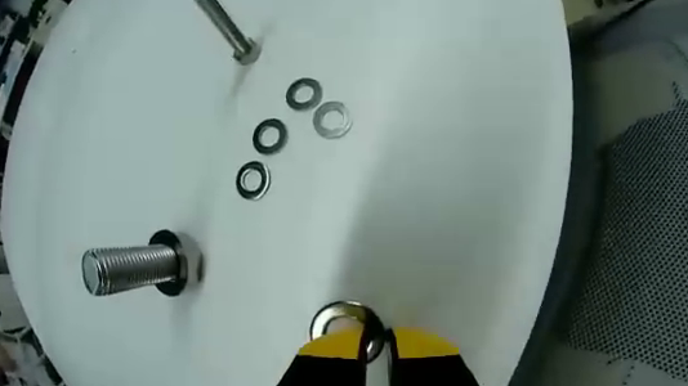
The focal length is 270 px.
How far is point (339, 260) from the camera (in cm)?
12.7
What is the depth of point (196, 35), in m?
0.138
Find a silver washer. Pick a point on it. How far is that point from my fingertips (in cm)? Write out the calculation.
Where the fingertips would meet: at (367, 313), depth ≈ 12.4 cm
Silver washer: at (331, 107), depth ≈ 13.1 cm
Ahead = object depth − fingertip depth = 13.1 − 12.4 = 0.7 cm
Right of the fingertips ≈ -1.8 cm
Down from the fingertips ≈ -10.2 cm
Straight-line distance = √(ahead² + right² + down²) = √(0.7² + (-1.8)² + (-10.2)²) = 10.4 cm
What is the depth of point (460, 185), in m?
0.127
